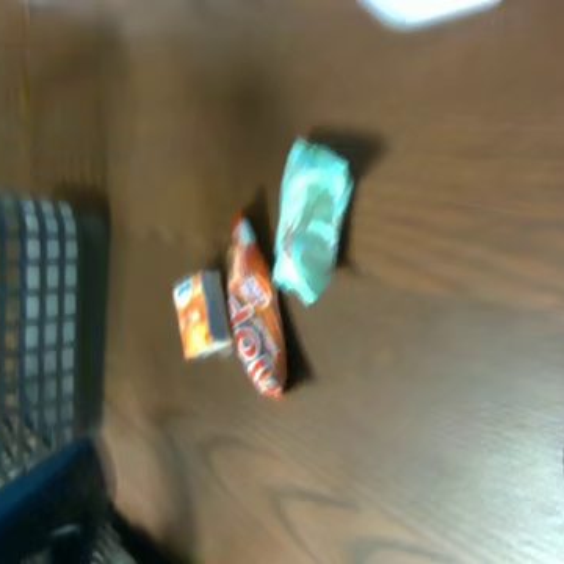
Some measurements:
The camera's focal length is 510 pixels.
the long orange-brown snack bar seen at (256, 320) lateral offset ... 62mm left
axial distance tip to the long orange-brown snack bar seen at (256, 320) ... 312mm
